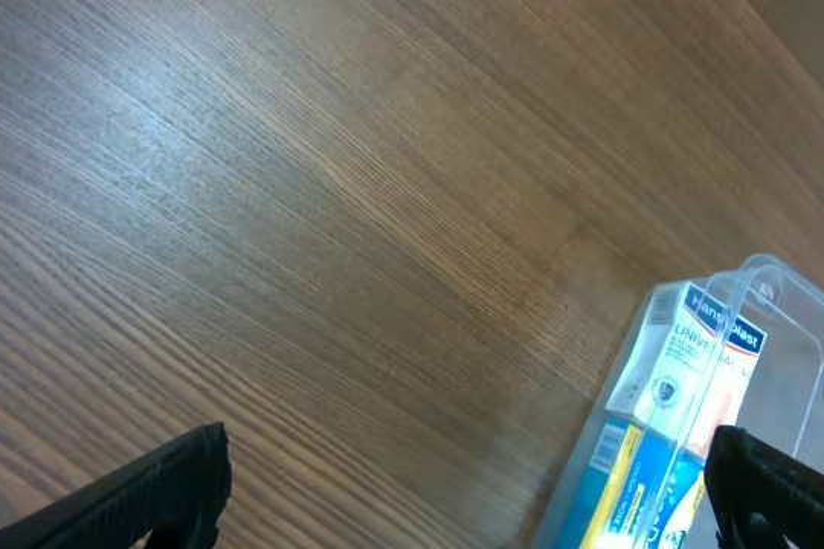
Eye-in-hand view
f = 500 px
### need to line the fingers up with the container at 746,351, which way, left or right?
right

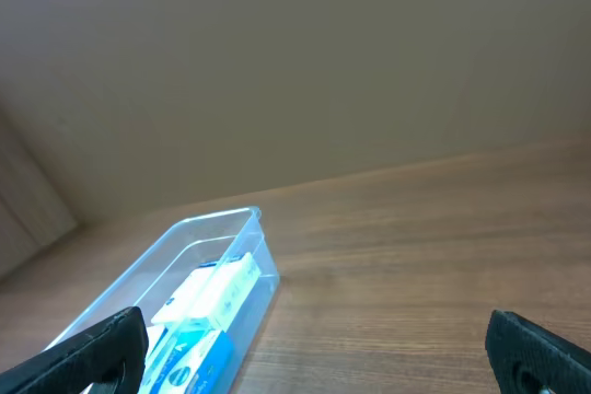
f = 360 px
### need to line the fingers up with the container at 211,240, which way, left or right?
left

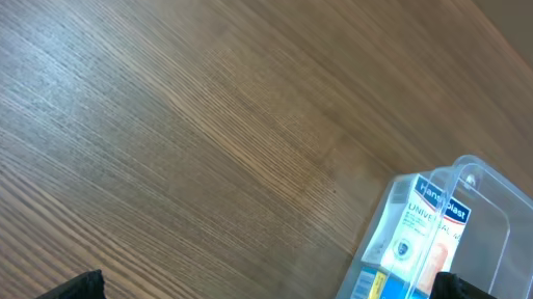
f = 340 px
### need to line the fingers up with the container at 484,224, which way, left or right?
right

